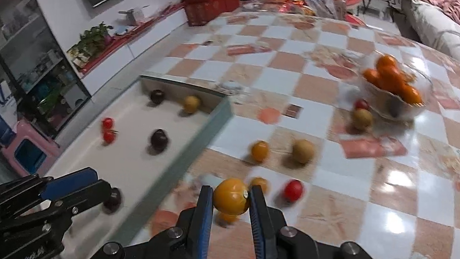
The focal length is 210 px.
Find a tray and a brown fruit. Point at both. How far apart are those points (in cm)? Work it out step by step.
Tray: at (180, 161), depth ≈ 22.2 cm
Brown fruit: at (302, 151), depth ≈ 20.8 cm
Gap across the image ≈ 12.9 cm
Depth gap = 22.2 - 20.8 = 1.4 cm
Straight-line distance = sqrt(gap across the image^2 + depth gap^2) = sqrt(12.9^2 + 1.4^2) = 13.0 cm
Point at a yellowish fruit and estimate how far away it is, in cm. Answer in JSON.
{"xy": [191, 103], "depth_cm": 29.2}
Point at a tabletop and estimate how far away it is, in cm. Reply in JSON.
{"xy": [388, 220], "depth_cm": 15.4}
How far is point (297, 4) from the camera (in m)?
0.81
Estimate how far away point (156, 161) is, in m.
0.26
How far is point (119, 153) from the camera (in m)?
0.28
